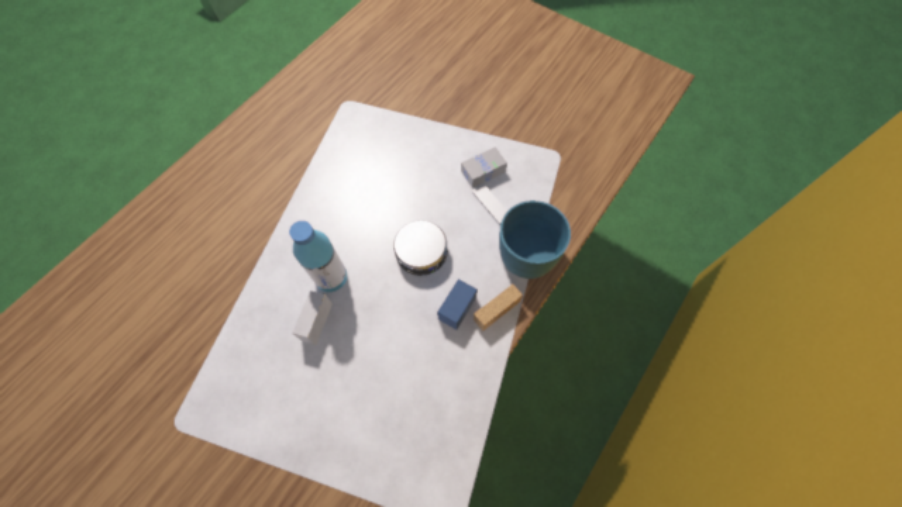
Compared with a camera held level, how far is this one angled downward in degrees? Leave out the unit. 65
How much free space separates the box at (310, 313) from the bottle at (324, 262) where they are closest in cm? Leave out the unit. 1.6
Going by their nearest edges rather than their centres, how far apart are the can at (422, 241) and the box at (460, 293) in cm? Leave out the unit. 4.2
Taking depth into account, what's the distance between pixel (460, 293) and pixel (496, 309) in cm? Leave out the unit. 5.8
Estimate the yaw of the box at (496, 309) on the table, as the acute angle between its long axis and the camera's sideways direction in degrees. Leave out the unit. 38
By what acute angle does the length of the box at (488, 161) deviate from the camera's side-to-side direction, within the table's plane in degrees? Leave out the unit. 29
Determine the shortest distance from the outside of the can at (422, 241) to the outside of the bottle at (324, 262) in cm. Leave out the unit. 8.0
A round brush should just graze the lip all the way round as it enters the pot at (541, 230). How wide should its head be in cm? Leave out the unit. 9.7
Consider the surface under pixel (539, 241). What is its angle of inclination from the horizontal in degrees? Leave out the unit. 1
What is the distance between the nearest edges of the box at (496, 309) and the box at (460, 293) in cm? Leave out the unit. 1.3
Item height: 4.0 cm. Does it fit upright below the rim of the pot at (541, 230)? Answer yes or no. Yes.
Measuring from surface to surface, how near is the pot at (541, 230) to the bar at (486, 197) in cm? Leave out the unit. 2.0
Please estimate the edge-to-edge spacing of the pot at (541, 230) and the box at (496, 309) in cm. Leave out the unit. 2.3
